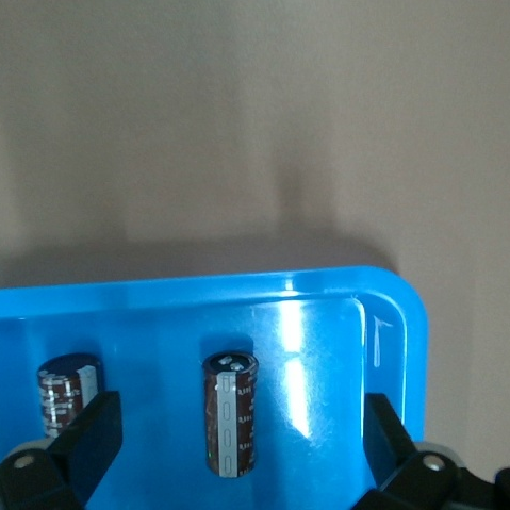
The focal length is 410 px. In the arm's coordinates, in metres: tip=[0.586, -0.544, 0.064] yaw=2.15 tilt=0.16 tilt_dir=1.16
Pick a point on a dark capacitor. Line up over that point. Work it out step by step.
Dark capacitor: at (231, 414)
Where the gripper would land: (239, 346)
Gap right in the picture ~ -0.006 m
Gap up in the picture ~ -0.027 m
Picture right, in the arm's axes = (cos(yaw), sin(yaw)) = (cos(2.15), sin(2.15)) = (-0.547, 0.837)
Picture up, in the arm's axes = (-sin(yaw), cos(yaw)) = (-0.837, -0.547)
Move = gap right * picture right + gap up * picture up = -0.006 * (-0.547, 0.837) + (-0.027) * (-0.837, -0.547) = (0.026, 0.010) m
New position = tip + move = (0.586, -0.544) + (0.026, 0.010) = (0.612, -0.534) m
Length of the move = sqrt(0.026**2 + 0.010**2) = 0.028 m
Lined up already (within 0.02 m)? 0.028 >= 0.02, so no
